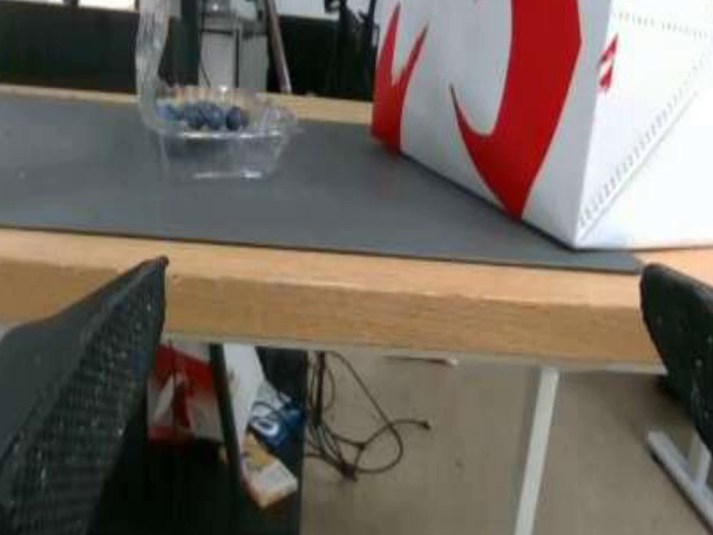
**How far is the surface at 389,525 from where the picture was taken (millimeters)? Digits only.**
1387

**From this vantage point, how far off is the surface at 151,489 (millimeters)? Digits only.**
1279

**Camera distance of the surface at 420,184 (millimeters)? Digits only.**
489

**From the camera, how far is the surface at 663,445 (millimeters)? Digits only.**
1737

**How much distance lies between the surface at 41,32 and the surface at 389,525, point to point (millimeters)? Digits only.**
1082

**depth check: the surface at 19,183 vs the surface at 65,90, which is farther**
surface at 65,90

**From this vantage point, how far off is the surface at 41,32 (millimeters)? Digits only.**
721

